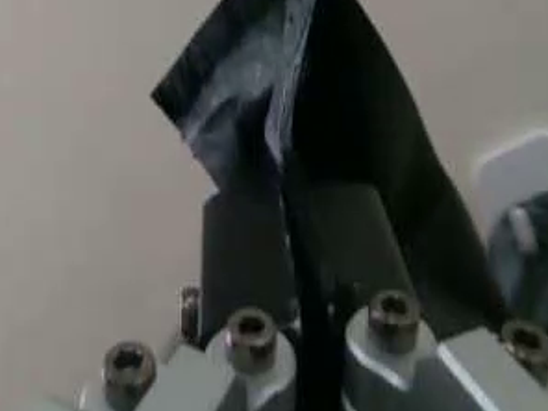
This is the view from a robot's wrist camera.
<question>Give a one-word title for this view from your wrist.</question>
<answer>Grasp</answer>
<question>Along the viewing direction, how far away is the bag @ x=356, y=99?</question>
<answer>roughly 5.4 inches</answer>
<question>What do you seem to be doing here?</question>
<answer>Gripping thin black material</answer>
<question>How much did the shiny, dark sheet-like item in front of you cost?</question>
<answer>I can't tell its price from a photo.</answer>
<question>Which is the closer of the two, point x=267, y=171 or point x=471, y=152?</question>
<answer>point x=267, y=171</answer>
